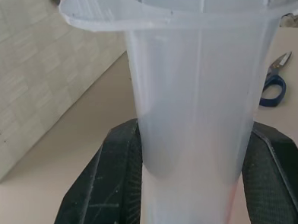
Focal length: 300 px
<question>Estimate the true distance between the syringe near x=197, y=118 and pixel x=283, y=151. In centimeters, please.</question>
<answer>Close to 2.2 centimetres.</answer>
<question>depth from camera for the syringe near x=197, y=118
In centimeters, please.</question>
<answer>I'd estimate 7.2 centimetres.</answer>
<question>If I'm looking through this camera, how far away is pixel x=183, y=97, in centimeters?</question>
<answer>Estimated at 7.0 centimetres.</answer>
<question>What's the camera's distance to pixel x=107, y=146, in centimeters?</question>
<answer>Somewhere near 7.5 centimetres.</answer>
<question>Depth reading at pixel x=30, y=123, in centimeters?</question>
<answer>Roughly 32.3 centimetres from the viewpoint.</answer>
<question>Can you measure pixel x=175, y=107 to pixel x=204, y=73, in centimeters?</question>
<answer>Around 1.1 centimetres.</answer>
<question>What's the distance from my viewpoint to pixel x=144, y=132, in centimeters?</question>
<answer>That's 8.5 centimetres.</answer>
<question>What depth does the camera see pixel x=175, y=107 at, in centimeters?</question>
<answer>Pixel x=175, y=107 sits about 7.2 centimetres away.</answer>
